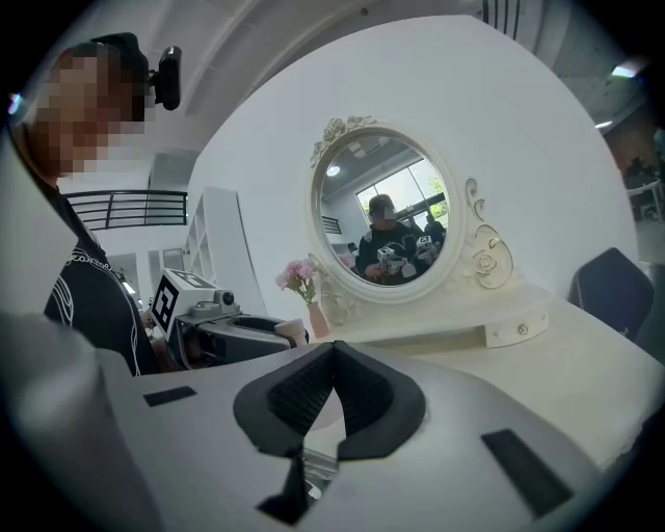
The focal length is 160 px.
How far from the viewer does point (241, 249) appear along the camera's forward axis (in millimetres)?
962

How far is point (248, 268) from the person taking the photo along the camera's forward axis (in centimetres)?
96.5

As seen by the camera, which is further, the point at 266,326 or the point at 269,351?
the point at 266,326

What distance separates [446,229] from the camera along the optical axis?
1.281 ft

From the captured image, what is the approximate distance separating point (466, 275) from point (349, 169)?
0.526m

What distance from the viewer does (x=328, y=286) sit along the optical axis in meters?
0.609

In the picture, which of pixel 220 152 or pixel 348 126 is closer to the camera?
pixel 348 126

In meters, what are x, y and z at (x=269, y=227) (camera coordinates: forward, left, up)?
(0.816, 0.345, 0.204)

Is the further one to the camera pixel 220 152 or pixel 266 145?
pixel 220 152

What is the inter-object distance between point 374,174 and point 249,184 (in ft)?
2.763

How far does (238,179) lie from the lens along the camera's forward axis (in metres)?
1.017

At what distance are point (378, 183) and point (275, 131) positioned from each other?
73.7cm

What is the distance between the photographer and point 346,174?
21.63 inches

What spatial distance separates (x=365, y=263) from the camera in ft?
1.814

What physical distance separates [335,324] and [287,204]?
587 mm

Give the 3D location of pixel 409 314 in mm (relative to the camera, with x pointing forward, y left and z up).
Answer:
(454, -243, -158)

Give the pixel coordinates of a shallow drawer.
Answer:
(516, 330)

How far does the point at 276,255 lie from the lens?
0.803m
